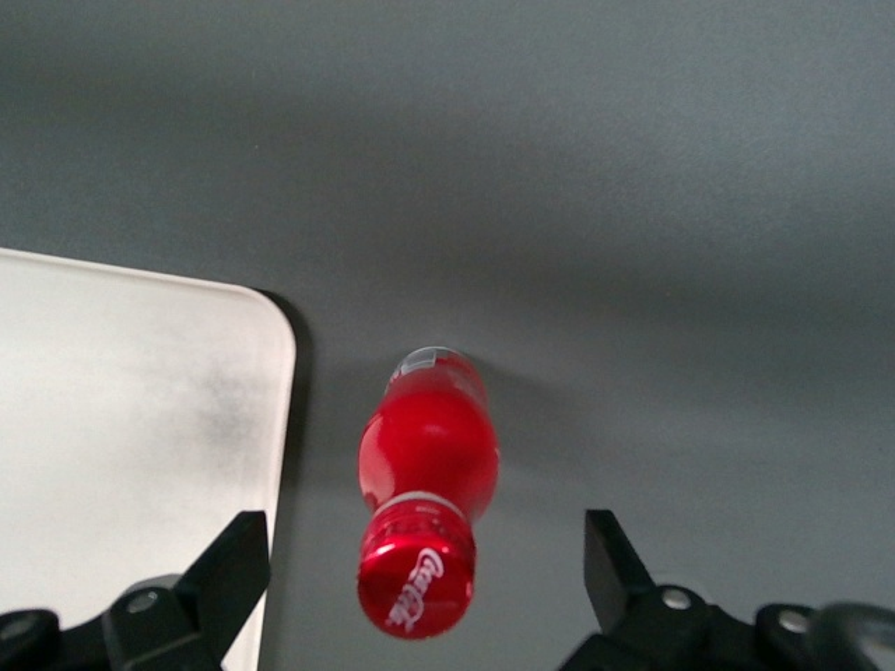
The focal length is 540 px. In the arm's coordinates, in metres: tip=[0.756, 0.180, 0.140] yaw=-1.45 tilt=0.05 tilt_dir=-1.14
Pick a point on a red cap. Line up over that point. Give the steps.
Red cap: pixel (414, 585)
Going straight down, the gripper lands at: (420, 521)
Error right in the image: about 0.000 m
Error up in the image: about -0.002 m
Image right, in the arm's axes = (cos(yaw), sin(yaw)) = (cos(-1.45), sin(-1.45)) = (0.121, -0.993)
Image up, in the arm's axes = (-sin(yaw), cos(yaw)) = (0.993, 0.121)
Move = error right * image right + error up * image up = 0.000 * (0.121, -0.993) + (-0.002) * (0.993, 0.121) = (-0.002, 0.000) m
New position = tip + move = (0.756, 0.180) + (-0.002, 0.000) = (0.754, 0.180) m
Distance to move = sqrt((-0.002)^2 + 0.000^2) = 0.002 m
Lined up before moving (within 0.02 m)? 0.002 < 0.02, so yes
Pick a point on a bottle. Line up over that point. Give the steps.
Bottle: pixel (427, 453)
Going straight down, the gripper lands at: (420, 521)
Error right in the image: about 0.003 m
Error up in the image: about 0.013 m
Image right, in the arm's axes = (cos(yaw), sin(yaw)) = (cos(-1.45), sin(-1.45)) = (0.121, -0.993)
Image up, in the arm's axes = (-sin(yaw), cos(yaw)) = (0.993, 0.121)
Move = error right * image right + error up * image up = 0.003 * (0.121, -0.993) + 0.013 * (0.993, 0.121) = (0.013, -0.001) m
New position = tip + move = (0.756, 0.180) + (0.013, -0.001) = (0.769, 0.179) m
Distance to move = sqrt(0.013^2 + (-0.001)^2) = 0.013 m
Lined up before moving (within 0.02 m)? 0.013 < 0.02, so yes
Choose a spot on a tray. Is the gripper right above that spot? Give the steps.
Tray: pixel (126, 418)
Going straight down, the gripper lands at: (420, 521)
Error right in the image: about -0.163 m
Error up in the image: about -0.004 m
Image right, in the arm's axes = (cos(yaw), sin(yaw)) = (cos(-1.45), sin(-1.45)) = (0.121, -0.993)
Image up, in the arm's axes = (-sin(yaw), cos(yaw)) = (0.993, 0.121)
Move = error right * image right + error up * image up = -0.163 * (0.121, -0.993) + (-0.004) * (0.993, 0.121) = (-0.024, 0.161) m
New position = tip + move = (0.756, 0.180) + (-0.024, 0.161) = (0.732, 0.341) m
Distance to move = sqrt((-0.024)^2 + 0.161^2) = 0.163 m
Lined up (within 0.02 m)? 0.163 >= 0.02, so no
